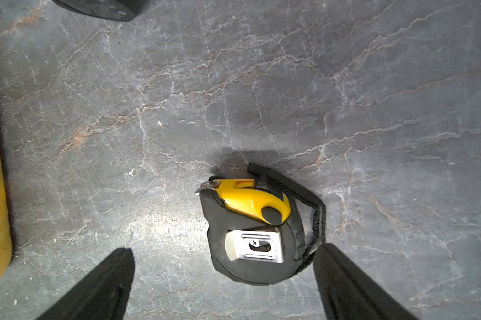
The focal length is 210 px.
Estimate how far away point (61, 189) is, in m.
0.196
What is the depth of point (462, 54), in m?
0.123
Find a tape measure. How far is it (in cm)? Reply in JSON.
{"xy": [260, 252], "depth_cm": 12.9}
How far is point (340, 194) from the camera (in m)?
0.148
